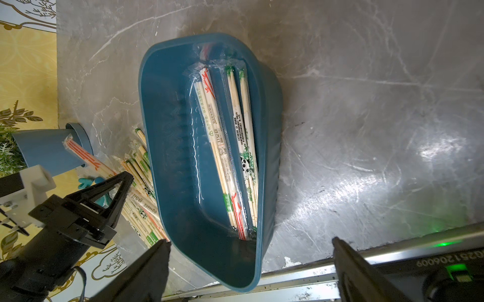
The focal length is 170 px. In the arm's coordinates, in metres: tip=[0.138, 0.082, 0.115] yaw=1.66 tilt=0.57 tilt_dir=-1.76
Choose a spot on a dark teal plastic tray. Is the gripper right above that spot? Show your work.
Dark teal plastic tray: at (185, 177)
Going straight down, the gripper lands at: (300, 172)
Gap right in the image ≈ -0.157 m
Gap up in the image ≈ -0.035 m
Image right, in the arm's axes = (cos(yaw), sin(yaw)) = (cos(1.66), sin(1.66)) = (-0.089, 0.996)
Image up, in the arm's axes = (-sin(yaw), cos(yaw)) = (-0.996, -0.089)
Move = gap right * image right + gap up * image up = -0.157 * (-0.089, 0.996) + (-0.035) * (-0.996, -0.089) = (0.049, -0.153) m
Goal = tip + move = (0.138, 0.082) + (0.049, -0.153) = (0.187, -0.071) m
Distance to move = sqrt(0.049^2 + (-0.153)^2) = 0.161 m
Lined up (within 0.02 m)? 0.161 >= 0.02, so no
